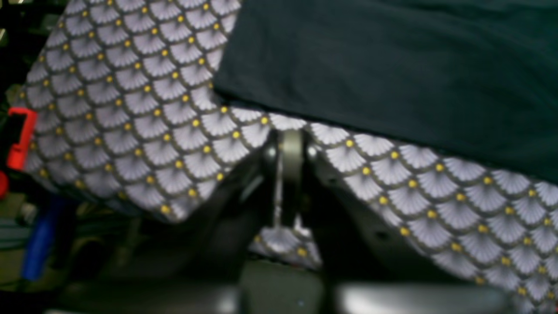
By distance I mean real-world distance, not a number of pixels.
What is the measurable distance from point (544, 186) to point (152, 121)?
344 millimetres

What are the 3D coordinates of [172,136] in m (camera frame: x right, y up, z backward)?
(-0.100, 0.021, -0.213)

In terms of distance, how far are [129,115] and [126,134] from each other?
0.061ft

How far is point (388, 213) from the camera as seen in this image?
7.58 inches

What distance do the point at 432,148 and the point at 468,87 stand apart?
0.07 m

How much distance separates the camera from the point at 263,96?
0.707 feet

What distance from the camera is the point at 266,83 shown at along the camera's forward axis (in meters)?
0.22

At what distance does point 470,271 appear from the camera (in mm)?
180

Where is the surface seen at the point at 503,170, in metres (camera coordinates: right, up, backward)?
(0.186, -0.009, -0.198)

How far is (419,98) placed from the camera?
0.697ft

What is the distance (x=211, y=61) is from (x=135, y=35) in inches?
3.35

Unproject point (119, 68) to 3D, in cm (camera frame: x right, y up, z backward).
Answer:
(-16.1, 9.0, -22.9)

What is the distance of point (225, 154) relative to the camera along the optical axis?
207mm

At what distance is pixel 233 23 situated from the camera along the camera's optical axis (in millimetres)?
235

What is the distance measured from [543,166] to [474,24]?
146 mm

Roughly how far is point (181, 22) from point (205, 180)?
16.6 cm

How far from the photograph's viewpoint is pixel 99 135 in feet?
0.71

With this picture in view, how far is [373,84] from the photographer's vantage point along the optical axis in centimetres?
21.6
